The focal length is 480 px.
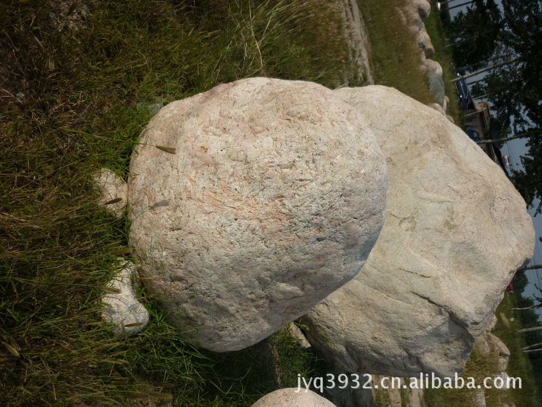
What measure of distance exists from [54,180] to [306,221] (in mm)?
1260

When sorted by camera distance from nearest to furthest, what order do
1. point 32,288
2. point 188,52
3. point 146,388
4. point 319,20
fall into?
point 32,288, point 146,388, point 188,52, point 319,20

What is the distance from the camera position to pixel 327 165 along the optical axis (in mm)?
2266

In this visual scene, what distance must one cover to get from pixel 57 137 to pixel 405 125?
2581mm

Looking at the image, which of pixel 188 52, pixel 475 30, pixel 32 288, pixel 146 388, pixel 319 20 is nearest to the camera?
pixel 32 288

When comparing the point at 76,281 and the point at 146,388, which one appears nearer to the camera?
the point at 76,281

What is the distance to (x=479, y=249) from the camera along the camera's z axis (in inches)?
140

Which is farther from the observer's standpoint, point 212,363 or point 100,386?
point 212,363

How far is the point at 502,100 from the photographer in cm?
905

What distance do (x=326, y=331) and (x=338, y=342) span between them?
121mm

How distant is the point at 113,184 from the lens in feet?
8.42

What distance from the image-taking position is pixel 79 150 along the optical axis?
2.51 meters

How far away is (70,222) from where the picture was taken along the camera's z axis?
92.9 inches

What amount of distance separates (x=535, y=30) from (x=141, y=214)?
7.64m

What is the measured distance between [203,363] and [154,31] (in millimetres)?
2235

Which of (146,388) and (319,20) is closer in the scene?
(146,388)

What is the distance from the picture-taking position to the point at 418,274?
11.4 feet

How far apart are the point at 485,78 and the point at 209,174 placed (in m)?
9.43

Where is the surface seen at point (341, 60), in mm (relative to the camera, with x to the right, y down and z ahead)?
(812, -1644, 5477)

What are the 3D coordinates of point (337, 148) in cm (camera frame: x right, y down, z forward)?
(32, -26, 229)

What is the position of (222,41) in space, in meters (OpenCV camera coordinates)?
(-0.38, -1.28, 3.77)

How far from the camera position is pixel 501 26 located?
8.83m

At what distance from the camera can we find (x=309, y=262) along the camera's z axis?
94.0 inches
